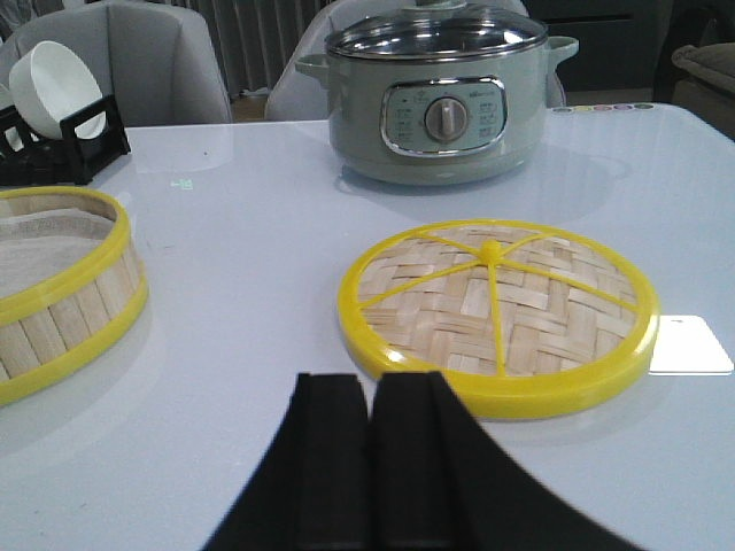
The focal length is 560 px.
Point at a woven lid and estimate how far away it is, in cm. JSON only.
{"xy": [534, 318], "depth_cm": 34.9}
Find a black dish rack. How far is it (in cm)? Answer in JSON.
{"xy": [70, 160], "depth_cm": 66.9}
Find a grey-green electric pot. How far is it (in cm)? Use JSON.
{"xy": [434, 83], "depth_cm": 52.2}
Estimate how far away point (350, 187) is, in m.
0.623
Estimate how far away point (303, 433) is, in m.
0.092
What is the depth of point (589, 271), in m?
0.395
